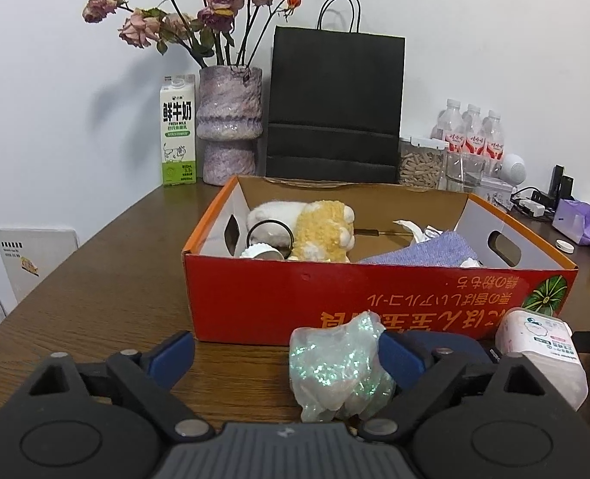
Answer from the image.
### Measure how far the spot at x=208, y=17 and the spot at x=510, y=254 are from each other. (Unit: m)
0.550 metres

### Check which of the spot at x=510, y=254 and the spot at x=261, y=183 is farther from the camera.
the spot at x=261, y=183

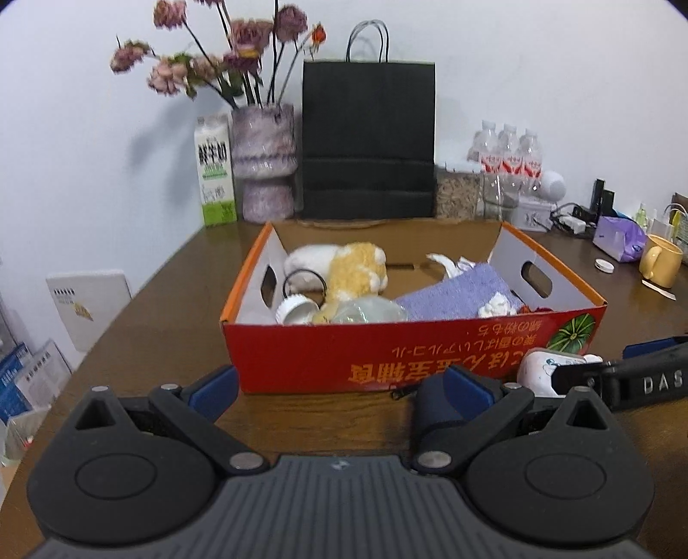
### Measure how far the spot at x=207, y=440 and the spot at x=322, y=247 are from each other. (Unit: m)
0.320 metres

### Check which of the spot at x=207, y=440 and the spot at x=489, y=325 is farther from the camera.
the spot at x=489, y=325

